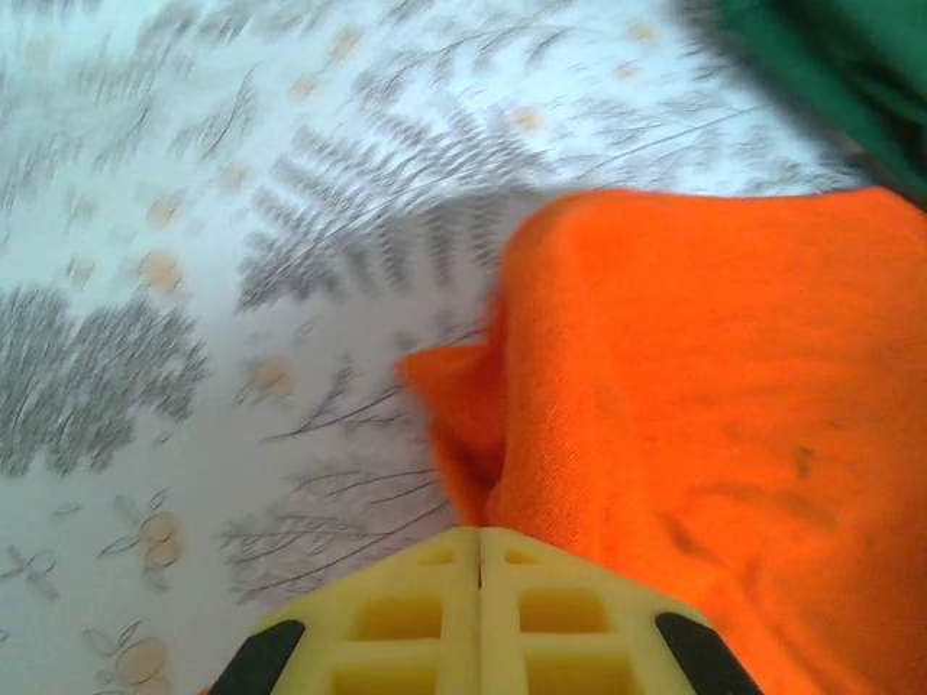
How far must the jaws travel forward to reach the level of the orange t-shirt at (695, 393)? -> 5 inches
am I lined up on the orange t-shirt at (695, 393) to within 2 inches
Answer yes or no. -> no
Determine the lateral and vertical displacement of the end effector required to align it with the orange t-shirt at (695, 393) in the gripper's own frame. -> right 4 inches, then down 2 inches
